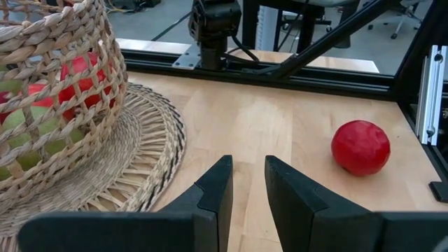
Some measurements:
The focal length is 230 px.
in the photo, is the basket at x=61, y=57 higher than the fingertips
Yep.
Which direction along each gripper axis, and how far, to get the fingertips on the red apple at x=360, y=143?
Right by 14.6 centimetres, down by 5.1 centimetres, forward by 14.5 centimetres.
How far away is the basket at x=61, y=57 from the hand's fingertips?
18.1 centimetres.
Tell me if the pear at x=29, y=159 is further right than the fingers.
Nope.
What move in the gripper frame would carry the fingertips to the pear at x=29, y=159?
Left by 18.2 centimetres, down by 3.7 centimetres, forward by 7.7 centimetres.
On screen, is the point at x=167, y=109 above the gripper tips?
Yep.
